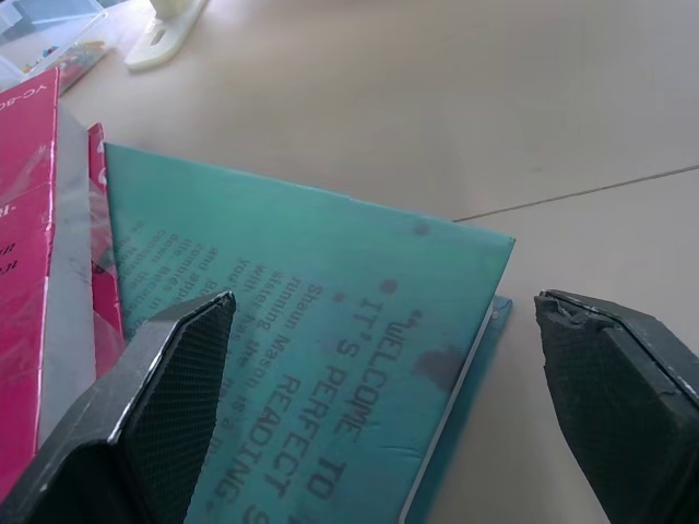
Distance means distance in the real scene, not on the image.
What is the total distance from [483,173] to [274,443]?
0.136 metres

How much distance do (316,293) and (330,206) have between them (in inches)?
1.27

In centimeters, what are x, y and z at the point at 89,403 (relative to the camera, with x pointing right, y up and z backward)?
(-3.6, -2.0, -6.1)

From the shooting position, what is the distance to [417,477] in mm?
85

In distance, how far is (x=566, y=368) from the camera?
3.40 inches

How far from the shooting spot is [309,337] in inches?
4.32

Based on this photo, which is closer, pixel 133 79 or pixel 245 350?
pixel 245 350

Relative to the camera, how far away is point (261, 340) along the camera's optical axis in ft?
0.377

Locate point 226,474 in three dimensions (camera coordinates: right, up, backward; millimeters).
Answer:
(-26, -47, -95)

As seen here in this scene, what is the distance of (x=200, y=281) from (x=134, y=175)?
84 mm

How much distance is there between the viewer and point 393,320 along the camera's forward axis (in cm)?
10.5

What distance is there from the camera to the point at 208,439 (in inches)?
3.21

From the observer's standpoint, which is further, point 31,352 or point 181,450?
point 31,352

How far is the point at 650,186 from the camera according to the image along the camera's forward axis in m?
0.153

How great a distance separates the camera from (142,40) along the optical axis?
1.239 ft

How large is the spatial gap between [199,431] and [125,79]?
0.368 metres

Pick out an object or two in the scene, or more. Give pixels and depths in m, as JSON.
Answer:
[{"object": "teal book", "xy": [317, 371], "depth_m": 0.103}]
